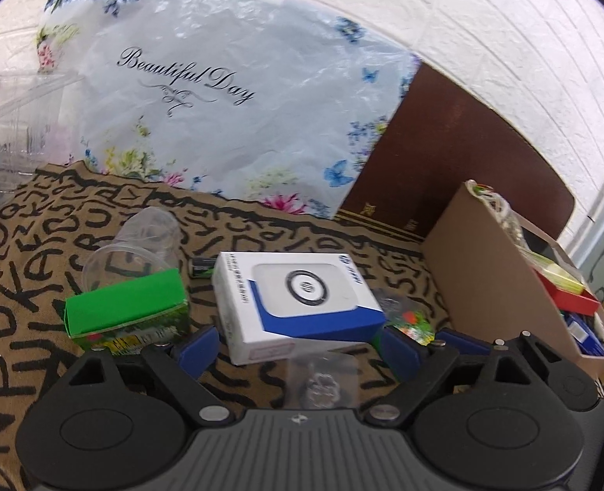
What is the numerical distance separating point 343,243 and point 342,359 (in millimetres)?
154

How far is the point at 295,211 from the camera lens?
0.367 m

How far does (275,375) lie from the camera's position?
17.5 centimetres

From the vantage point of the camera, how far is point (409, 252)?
368 mm

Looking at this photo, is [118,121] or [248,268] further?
[118,121]

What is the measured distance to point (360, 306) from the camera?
0.689ft

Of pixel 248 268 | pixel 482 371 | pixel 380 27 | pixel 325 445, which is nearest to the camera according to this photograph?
pixel 325 445

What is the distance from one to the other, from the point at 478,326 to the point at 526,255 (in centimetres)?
8.7

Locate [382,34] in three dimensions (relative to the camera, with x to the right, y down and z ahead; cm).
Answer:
(9.6, -25.1, 26.7)

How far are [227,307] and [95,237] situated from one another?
137 millimetres

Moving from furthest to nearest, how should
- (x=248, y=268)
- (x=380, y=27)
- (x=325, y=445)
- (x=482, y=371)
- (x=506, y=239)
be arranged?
(x=380, y=27) > (x=506, y=239) > (x=248, y=268) > (x=482, y=371) > (x=325, y=445)

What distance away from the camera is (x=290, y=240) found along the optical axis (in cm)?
29.7

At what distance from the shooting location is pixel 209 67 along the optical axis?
9.89 inches

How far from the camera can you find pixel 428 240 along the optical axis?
36.8 centimetres

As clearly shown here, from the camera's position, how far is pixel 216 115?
28.4 centimetres

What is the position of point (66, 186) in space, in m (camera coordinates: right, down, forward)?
(-0.251, -0.067, 0.229)

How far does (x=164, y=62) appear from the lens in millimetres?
239

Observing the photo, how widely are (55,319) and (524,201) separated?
613mm

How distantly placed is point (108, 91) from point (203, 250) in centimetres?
23.1

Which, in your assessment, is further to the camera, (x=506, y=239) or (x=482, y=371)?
(x=506, y=239)

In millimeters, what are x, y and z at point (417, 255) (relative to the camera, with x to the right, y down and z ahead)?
(156, 13, 370)

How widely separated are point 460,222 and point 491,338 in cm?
14.7

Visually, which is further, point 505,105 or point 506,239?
point 505,105
